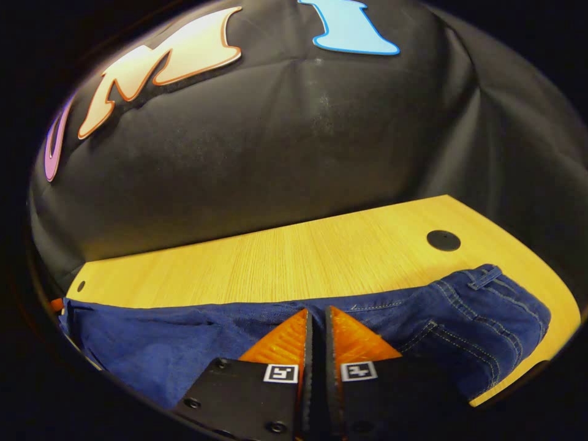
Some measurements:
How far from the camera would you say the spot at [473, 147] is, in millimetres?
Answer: 339 millimetres.
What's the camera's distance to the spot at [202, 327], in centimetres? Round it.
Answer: 16 centimetres.
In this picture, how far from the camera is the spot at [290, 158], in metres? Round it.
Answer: 0.31 metres.
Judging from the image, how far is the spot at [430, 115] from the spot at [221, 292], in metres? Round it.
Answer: 0.54 metres.
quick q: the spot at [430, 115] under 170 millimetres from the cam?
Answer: No.
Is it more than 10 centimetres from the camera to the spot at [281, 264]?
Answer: Yes.
